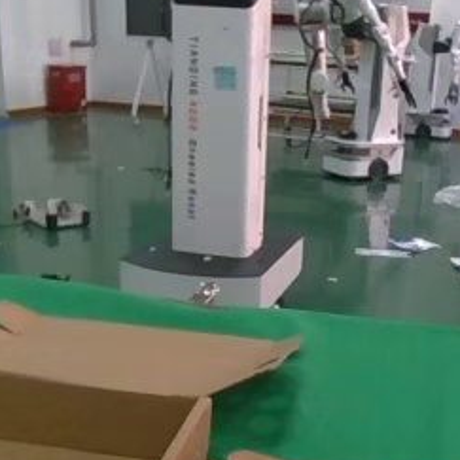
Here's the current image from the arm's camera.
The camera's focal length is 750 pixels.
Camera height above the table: 28.1 centimetres
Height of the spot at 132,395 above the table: 4.7 centimetres
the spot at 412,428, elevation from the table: 0.0 centimetres
